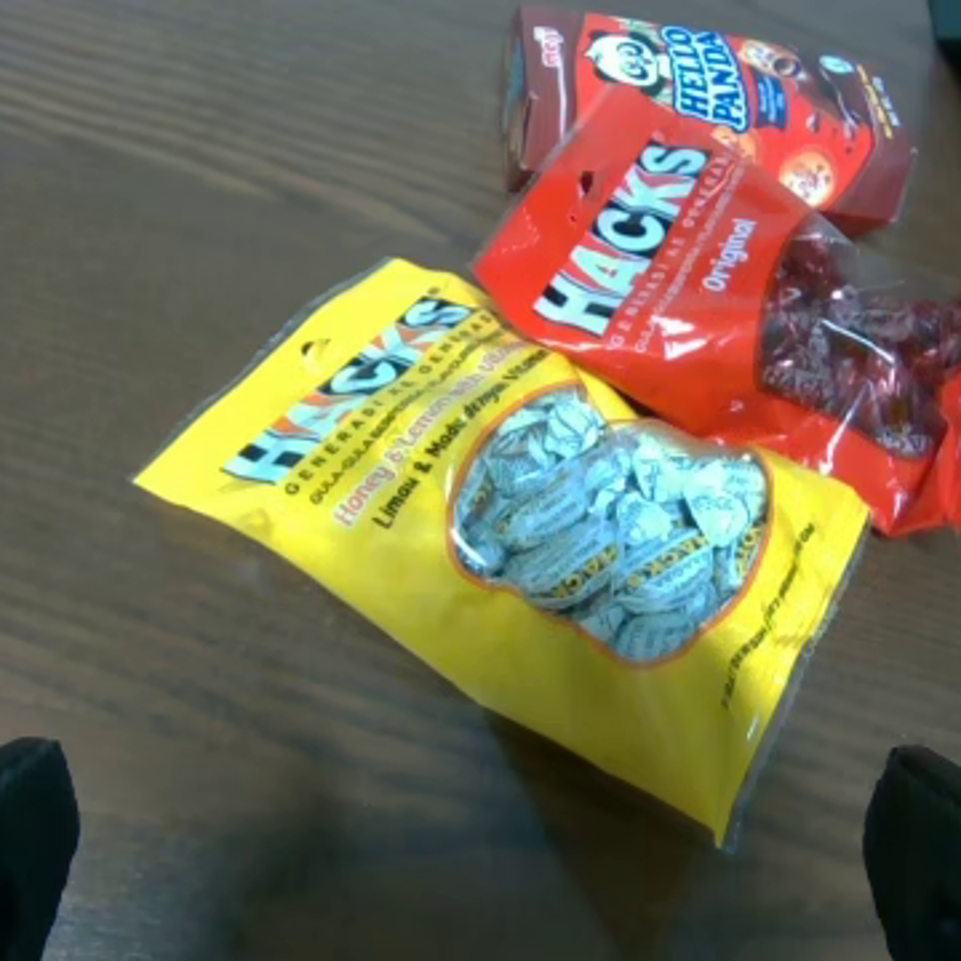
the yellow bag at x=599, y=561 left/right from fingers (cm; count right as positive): +3.0
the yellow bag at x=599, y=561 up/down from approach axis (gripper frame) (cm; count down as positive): +2.6
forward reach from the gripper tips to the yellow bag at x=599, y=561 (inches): 3.6
